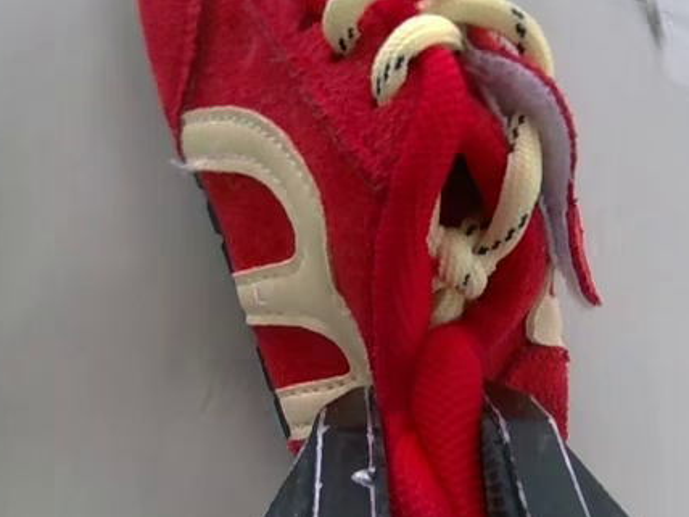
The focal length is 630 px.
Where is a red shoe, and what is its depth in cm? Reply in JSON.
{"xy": [340, 84], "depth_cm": 9.1}
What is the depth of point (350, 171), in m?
0.09
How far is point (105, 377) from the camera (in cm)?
11.7
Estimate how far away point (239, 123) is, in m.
0.10
